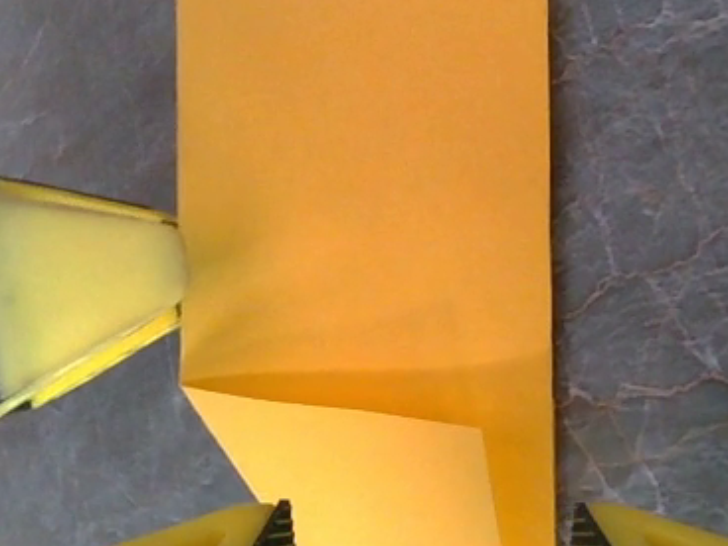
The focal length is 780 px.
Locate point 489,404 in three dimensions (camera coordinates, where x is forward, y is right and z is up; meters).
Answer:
(0.145, 0.024, -0.025)

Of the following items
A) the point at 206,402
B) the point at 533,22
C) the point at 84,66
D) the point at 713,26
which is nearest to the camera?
the point at 713,26

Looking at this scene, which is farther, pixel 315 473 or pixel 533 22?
pixel 315 473

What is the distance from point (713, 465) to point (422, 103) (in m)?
0.085

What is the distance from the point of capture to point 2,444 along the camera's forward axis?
328 mm

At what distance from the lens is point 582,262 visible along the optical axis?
0.136m

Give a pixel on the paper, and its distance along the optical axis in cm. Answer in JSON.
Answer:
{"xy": [366, 179], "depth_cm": 16.3}

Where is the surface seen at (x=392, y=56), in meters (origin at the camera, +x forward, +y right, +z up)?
(0.158, 0.006, 0.045)

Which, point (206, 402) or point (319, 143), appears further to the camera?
point (206, 402)

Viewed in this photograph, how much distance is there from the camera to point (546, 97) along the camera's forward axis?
140 millimetres

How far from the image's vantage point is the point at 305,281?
0.571 feet

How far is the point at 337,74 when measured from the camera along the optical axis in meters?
0.167

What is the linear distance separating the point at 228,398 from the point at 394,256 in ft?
0.199

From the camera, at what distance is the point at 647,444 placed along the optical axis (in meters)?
0.127

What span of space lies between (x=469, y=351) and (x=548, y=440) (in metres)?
0.022

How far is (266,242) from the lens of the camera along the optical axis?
0.594ft

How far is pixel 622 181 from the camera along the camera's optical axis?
131mm

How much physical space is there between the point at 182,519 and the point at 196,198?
0.097m
